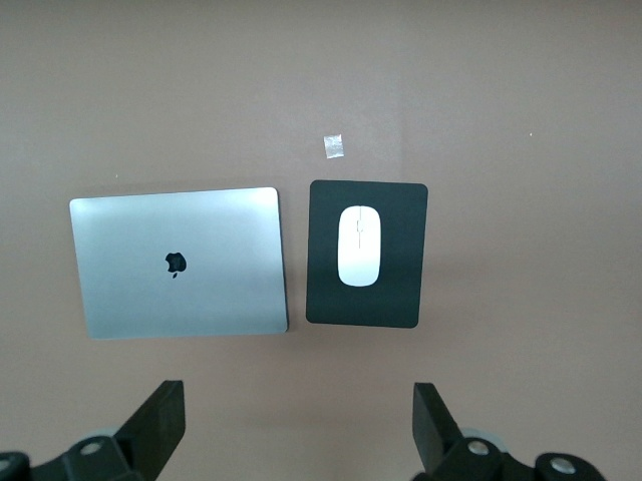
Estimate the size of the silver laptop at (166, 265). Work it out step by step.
True size ≈ 30.8 cm
Edges: (79, 271), (282, 259)
Apparent size = √((282 - 79)² + (271 - 259)²) = 203 px
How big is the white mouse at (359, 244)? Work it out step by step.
True size ≈ 11.5 cm
Edges: (359, 205), (359, 286)
Apparent size = 286 - 205 = 81 px
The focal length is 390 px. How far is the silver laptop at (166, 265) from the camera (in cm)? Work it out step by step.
Depth = focal length · true size / apparent size = 390 · 30.8 / 203 = 59.2 cm
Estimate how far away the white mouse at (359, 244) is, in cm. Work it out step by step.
Depth = focal length · true size / apparent size = 390 · 11.5 / 81 = 55.4 cm
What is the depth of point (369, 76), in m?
0.521
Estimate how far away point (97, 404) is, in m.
0.613
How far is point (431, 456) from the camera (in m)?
0.122
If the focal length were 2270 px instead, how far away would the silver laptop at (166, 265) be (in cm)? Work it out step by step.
Depth = focal length · true size / apparent size = 2270 · 30.8 / 203 = 344.4 cm
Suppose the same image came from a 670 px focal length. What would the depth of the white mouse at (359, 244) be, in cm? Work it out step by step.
Depth = focal length · true size / apparent size = 670 · 11.5 / 81 = 95.1 cm
